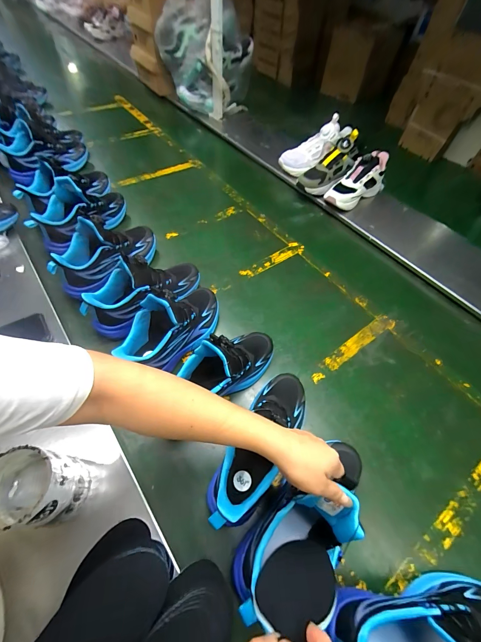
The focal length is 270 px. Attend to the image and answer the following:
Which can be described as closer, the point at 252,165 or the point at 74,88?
the point at 252,165

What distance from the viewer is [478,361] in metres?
0.602

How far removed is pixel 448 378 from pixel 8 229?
1.103 m

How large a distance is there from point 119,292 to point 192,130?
102.6 centimetres

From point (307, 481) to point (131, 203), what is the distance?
2.947 ft

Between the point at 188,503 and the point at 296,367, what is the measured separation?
12.04 inches

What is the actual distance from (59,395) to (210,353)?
26.0 cm

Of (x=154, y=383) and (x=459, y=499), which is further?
(x=459, y=499)

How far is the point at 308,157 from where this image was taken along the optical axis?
94.0 cm

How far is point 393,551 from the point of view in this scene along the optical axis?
0.418m

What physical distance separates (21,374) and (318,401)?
1.520 feet

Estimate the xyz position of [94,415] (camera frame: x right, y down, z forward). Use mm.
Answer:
(-136, 88, 256)

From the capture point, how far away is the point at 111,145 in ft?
3.716

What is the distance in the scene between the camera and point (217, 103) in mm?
1146

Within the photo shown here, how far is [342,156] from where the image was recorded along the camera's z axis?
2.852ft

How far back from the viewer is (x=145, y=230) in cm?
69.6

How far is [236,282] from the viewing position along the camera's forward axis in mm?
689

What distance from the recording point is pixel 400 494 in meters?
0.463

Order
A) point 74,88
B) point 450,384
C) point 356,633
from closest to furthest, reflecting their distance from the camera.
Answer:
point 356,633 < point 450,384 < point 74,88

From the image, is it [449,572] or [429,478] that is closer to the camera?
[449,572]

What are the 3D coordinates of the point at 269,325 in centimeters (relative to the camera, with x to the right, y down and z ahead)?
(6.5, 1.1, 62.0)

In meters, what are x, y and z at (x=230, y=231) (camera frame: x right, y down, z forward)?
(-0.028, -0.258, 0.795)

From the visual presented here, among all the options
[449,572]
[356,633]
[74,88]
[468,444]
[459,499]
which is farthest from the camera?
[74,88]
